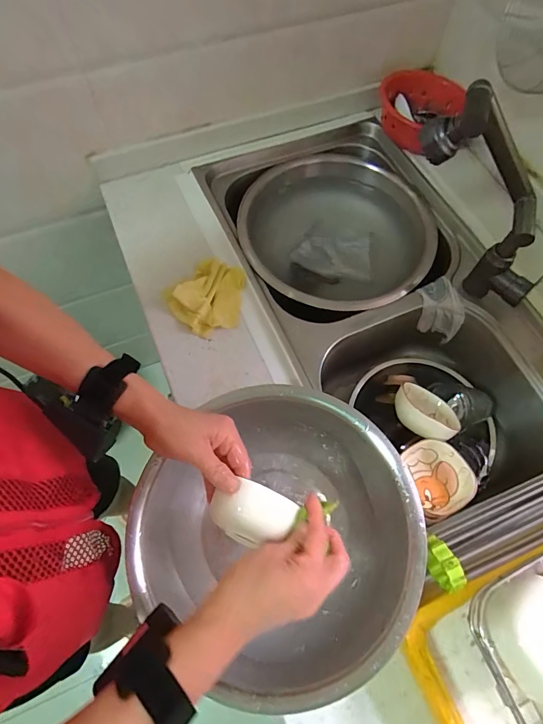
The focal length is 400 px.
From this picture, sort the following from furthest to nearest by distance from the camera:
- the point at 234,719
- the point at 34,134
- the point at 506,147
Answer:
1. the point at 234,719
2. the point at 34,134
3. the point at 506,147

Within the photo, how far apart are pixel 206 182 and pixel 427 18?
0.522m

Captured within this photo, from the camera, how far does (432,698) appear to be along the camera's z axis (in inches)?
15.28

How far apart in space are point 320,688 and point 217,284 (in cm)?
50.3

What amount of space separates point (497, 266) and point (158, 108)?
1.936 ft

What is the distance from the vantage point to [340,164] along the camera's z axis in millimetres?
778

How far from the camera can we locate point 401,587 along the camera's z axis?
39.9 cm

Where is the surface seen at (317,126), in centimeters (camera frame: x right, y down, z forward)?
(8.9, -45.8, 76.9)

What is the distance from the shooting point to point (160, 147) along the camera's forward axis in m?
0.710

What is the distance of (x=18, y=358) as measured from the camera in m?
0.376

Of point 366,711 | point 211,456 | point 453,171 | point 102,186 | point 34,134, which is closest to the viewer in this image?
point 211,456

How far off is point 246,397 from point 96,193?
0.528m

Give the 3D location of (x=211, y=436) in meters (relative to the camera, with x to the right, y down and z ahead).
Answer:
(-0.057, 0.070, 0.374)

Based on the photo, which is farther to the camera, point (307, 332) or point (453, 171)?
point (453, 171)

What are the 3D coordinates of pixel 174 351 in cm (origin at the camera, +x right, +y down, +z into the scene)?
(-14.1, -1.5, 57.5)

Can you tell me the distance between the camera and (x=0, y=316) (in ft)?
1.124

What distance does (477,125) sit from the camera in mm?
431

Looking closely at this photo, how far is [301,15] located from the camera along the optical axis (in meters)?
0.642

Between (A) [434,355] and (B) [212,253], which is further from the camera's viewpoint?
(A) [434,355]

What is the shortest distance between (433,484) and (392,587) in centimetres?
18.2

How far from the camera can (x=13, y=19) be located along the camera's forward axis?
0.515m

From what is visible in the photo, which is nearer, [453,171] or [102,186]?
[102,186]

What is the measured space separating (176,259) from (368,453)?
426 mm
